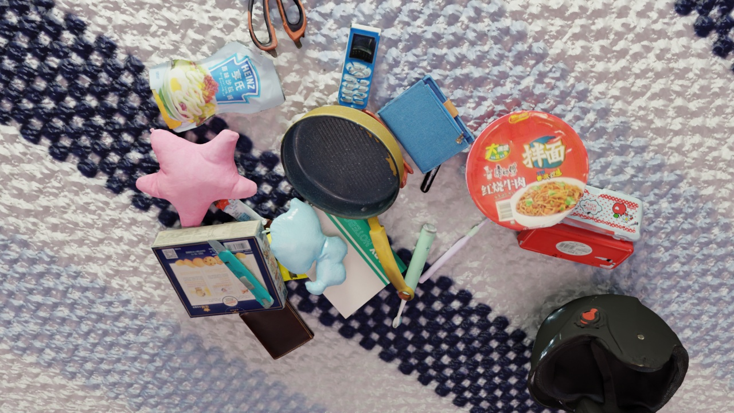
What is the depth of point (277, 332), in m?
1.003
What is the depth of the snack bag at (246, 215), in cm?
91.0
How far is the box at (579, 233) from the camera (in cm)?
93.2
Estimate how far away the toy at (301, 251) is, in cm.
88.5
